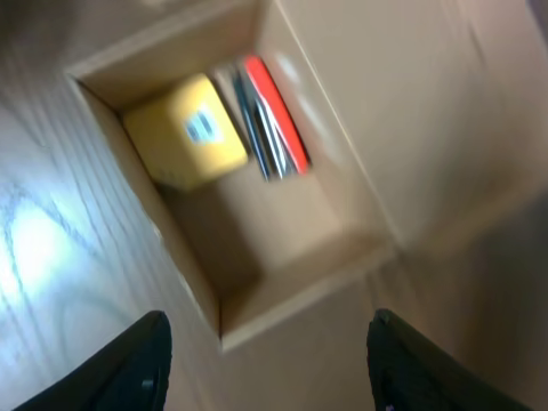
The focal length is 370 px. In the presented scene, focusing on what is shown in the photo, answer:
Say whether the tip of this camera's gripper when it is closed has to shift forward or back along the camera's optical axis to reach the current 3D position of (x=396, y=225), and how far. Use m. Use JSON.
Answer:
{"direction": "forward", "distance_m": 0.148}

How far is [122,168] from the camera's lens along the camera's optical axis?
8.73 inches

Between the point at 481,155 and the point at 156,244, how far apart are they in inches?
10.31

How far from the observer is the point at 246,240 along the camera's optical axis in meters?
0.33

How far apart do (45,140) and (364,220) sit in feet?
0.88

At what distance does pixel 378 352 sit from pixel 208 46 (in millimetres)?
241

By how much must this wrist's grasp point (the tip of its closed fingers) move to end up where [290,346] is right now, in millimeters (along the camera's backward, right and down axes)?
(-242, 17, 94)

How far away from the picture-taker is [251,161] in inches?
12.75

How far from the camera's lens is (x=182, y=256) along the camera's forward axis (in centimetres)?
26.0

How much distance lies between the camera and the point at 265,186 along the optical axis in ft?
1.07

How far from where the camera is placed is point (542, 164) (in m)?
0.27

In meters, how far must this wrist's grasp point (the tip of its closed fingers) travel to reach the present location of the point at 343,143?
0.18

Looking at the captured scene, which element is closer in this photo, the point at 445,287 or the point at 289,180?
the point at 289,180

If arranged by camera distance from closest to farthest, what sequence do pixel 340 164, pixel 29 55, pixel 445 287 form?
1. pixel 340 164
2. pixel 29 55
3. pixel 445 287

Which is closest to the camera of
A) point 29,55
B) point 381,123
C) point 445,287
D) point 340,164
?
point 381,123

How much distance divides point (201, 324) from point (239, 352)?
4.2 centimetres

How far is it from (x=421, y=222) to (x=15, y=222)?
1.041 feet

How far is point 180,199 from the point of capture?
12.41 inches

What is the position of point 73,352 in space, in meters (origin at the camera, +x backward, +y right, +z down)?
(-0.310, -0.171, 0.125)

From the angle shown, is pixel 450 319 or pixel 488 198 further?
pixel 450 319

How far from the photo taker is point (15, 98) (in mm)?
299

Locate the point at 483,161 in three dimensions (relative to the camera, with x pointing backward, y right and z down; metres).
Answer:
(-0.261, 0.147, -0.031)

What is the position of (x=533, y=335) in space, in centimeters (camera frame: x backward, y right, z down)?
(-37.3, 25.9, 12.9)

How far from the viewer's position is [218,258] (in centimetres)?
32.3

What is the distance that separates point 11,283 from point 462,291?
406mm

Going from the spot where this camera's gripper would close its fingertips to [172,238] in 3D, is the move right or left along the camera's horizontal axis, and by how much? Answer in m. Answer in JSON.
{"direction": "left", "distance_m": 0.070}

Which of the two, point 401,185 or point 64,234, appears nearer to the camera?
point 401,185
